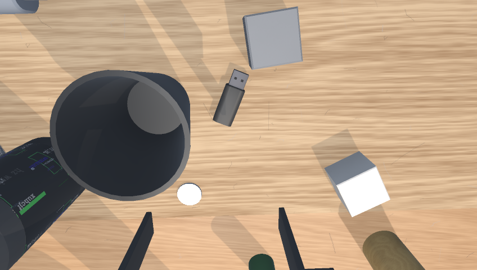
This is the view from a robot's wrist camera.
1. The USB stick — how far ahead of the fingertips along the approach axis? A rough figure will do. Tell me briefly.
7 centimetres more.
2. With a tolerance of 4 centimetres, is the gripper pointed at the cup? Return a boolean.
false
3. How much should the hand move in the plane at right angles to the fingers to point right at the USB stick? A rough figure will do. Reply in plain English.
1 centimetre right and 6 centimetres up to line up with the USB stick.
